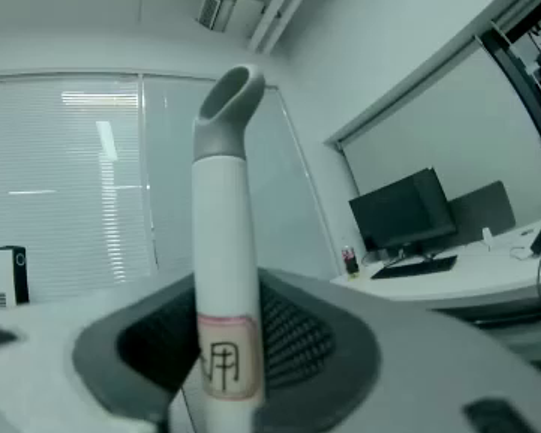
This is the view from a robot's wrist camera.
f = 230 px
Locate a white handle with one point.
column 224, row 273
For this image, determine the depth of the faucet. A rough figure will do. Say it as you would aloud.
can't see any faucet
